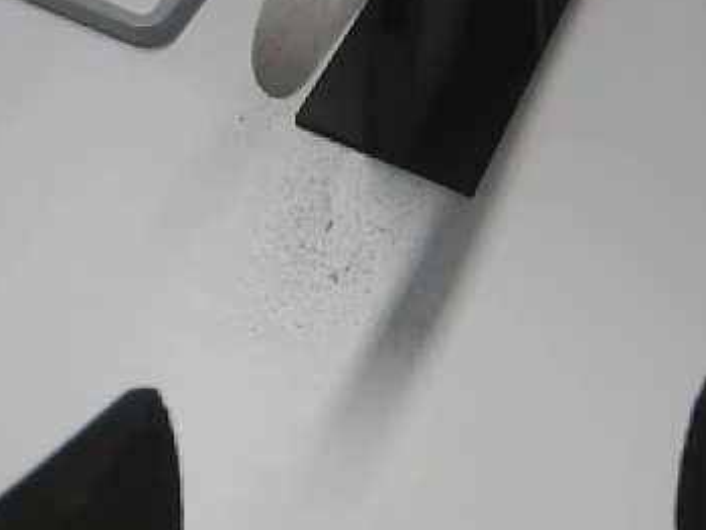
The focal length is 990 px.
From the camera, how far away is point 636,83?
40.8 centimetres

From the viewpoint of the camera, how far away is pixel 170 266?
14.43 inches

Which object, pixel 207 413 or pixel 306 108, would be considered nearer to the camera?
pixel 207 413

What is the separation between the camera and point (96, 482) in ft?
0.315

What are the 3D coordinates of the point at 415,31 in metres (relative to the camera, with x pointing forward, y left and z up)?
(0.323, -0.020, 0.076)

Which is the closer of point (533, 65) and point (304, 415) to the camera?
point (304, 415)

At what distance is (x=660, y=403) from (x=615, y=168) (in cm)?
9.8

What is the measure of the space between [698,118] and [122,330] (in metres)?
0.242

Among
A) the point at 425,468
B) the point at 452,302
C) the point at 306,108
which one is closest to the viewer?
the point at 425,468

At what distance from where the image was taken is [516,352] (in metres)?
0.352

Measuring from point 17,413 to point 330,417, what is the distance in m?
0.102

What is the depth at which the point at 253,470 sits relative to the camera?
333 millimetres

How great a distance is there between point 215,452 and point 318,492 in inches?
1.45

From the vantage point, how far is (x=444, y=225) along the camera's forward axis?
37.6 centimetres

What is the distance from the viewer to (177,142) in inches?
15.42

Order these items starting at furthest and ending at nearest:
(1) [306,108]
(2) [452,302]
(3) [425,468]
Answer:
(1) [306,108]
(2) [452,302]
(3) [425,468]

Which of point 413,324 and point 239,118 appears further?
point 239,118

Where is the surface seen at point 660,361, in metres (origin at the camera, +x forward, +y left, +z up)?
(0.351, -0.111, -0.035)

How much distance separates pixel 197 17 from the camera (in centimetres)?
42.1

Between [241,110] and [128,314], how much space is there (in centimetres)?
9.5

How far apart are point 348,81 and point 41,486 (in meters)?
0.320

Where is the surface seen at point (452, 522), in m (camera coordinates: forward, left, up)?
(0.325, -0.033, -0.084)

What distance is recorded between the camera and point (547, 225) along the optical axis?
0.376 m
